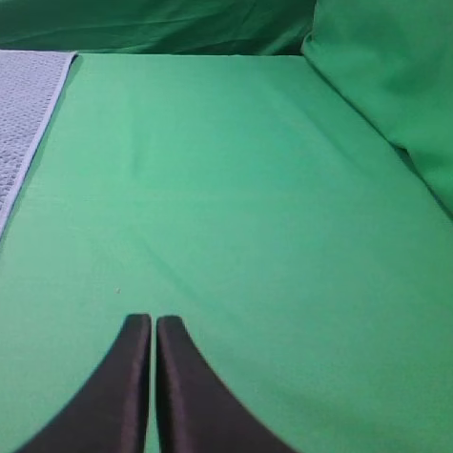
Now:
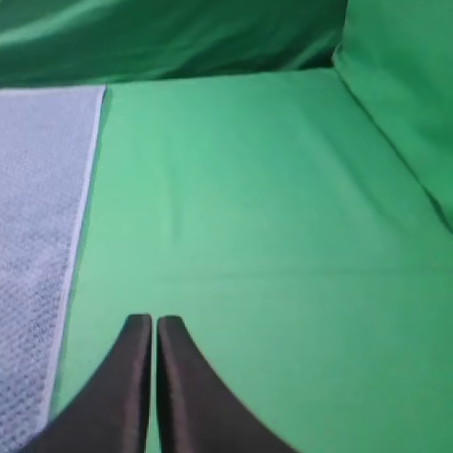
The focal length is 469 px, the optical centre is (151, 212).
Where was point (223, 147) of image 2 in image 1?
[191, 103]
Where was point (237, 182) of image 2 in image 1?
[204, 129]
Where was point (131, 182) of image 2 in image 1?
[93, 123]
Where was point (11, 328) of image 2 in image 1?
out of view
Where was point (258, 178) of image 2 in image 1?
[225, 127]
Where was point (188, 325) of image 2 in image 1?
[141, 237]
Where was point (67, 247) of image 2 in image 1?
[16, 167]
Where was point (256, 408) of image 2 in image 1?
[209, 309]
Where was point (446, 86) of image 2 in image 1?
[413, 31]
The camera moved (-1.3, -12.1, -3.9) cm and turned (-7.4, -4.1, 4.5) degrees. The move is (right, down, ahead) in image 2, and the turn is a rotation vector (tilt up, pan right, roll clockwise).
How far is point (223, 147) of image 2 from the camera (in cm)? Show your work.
Same point in image 1: (191, 103)
Lens distortion: small
Corrected for the turn = (191, 103) rotated by (7.4, 4.1, -4.5) degrees = (216, 31)
Disparity in y = 31 - 147 = -116 px
Pixels from centre = 31 - 212 = -181 px
Depth = (focal length · move down - pixels from centre · move ahead) / disparity = (469 · (-12.1) - (-181) · (-3.9)) / (-116) = (-5674.9 - 705.9) / (-116) = -6380.8 / (-116) = 55.0 cm
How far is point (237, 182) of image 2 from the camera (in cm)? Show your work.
Same point in image 1: (204, 129)
Lens distortion: small
Corrected for the turn = (204, 129) rotated by (7.4, 4.1, -4.5) degrees = (231, 58)
Disparity in y = 58 - 182 = -124 px
Pixels from centre = 58 - 212 = -154 px
Depth = (focal length · move down - pixels from centre · move ahead) / disparity = (469 · (-12.1) - (-154) · (-3.9)) / (-124) = (-5674.9 - 600.6) / (-124) = -6275.5 / (-124) = 50.6 cm
